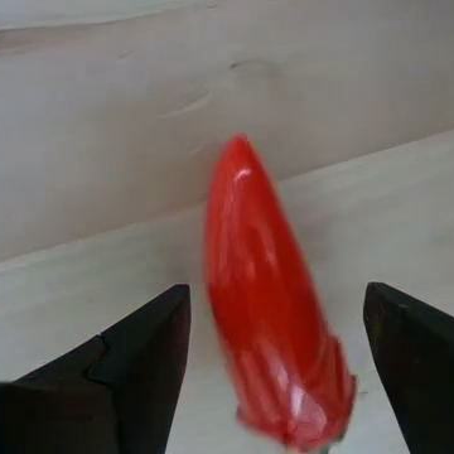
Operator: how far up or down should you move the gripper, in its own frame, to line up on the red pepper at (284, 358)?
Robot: down 0.1 inches
